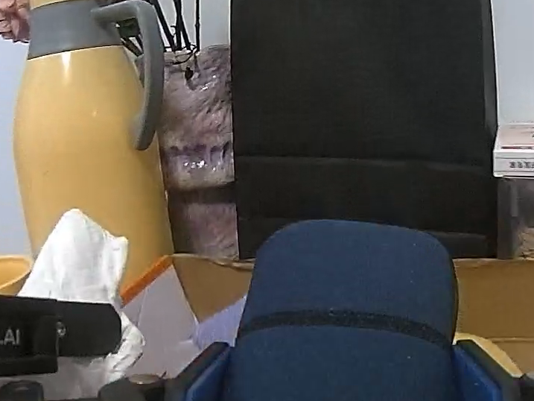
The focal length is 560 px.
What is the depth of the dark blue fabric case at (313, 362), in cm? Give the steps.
Physical size: about 5.4 cm
Edge pixels: (229, 362), (454, 364)
Size in the image = sqrt((454 - 229)^2 + (364 - 362)^2) = 225 px
Distance from the camera = focal length * physical size / size in the image = 560 * 5.4 / 225 = 13.4 cm
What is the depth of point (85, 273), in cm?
20.0
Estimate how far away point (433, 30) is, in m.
0.450
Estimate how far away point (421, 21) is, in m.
0.452
